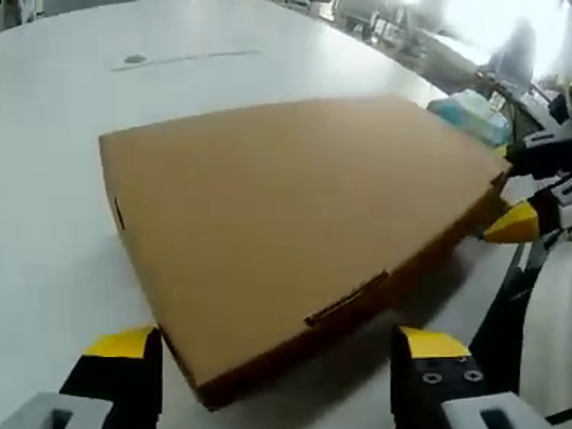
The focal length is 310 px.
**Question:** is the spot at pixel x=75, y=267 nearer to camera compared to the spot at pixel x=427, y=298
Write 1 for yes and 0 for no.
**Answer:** 1

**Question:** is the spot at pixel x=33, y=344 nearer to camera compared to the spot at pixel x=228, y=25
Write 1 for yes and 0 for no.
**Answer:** 1

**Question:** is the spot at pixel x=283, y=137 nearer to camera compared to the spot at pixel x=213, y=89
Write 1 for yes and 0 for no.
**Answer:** 1

